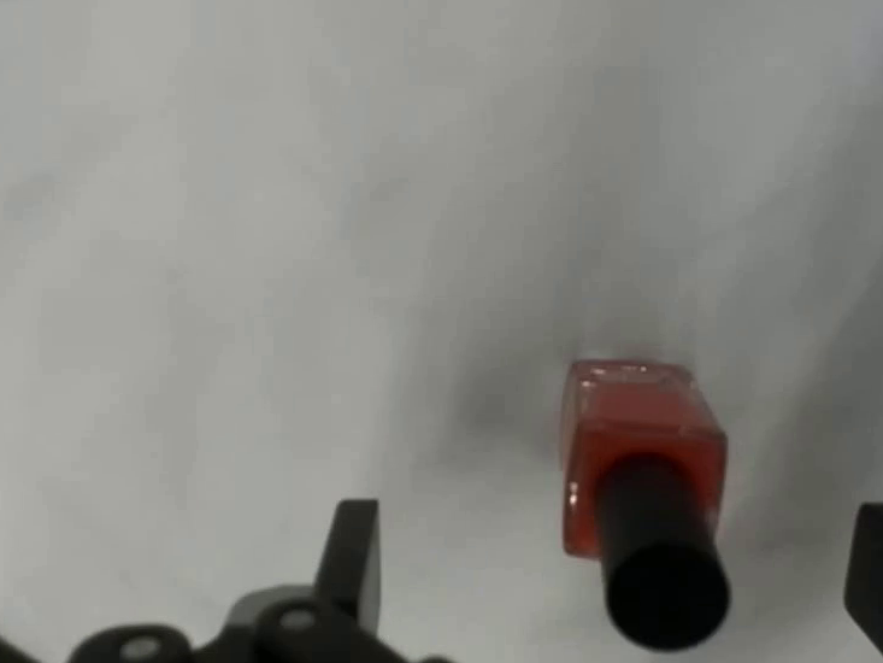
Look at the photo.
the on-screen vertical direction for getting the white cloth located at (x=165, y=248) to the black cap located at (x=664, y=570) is down
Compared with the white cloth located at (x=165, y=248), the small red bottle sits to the right in the photo.
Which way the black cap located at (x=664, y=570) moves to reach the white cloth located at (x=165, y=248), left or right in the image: left.
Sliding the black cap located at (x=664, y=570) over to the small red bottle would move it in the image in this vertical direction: up.
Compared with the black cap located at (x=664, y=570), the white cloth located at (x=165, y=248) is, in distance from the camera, farther.
